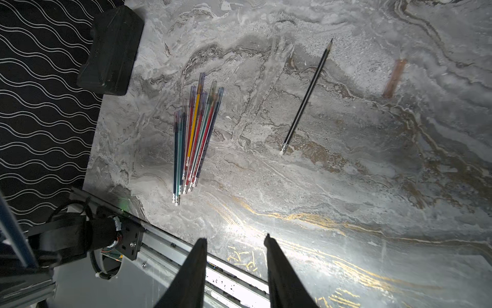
How far is the loose pencils at (196, 132) laterally from where the fingertips are in cm?
Answer: Left by 9cm
How far away along the pointing direction is the translucent caps at (201, 81) from the gripper fingertips in cm?
Answer: Approx. 34cm
Advance the TCP 60cm along its approach direction: would it remain short of the loose pencils at (196, 132)? (yes/no)
Answer: No
